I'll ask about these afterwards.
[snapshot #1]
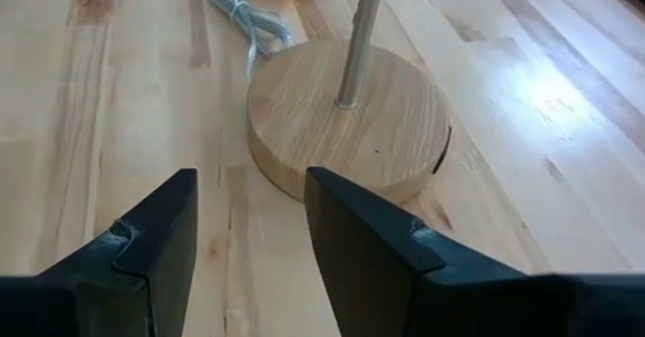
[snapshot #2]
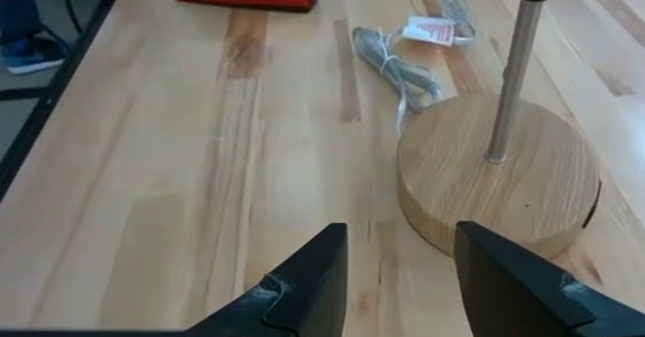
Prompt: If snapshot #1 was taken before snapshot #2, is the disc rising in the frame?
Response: no

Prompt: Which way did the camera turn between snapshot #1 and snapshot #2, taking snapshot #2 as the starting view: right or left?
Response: right

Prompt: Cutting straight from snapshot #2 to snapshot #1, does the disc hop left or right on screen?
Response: left

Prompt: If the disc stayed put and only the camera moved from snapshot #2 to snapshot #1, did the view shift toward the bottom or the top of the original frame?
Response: the bottom

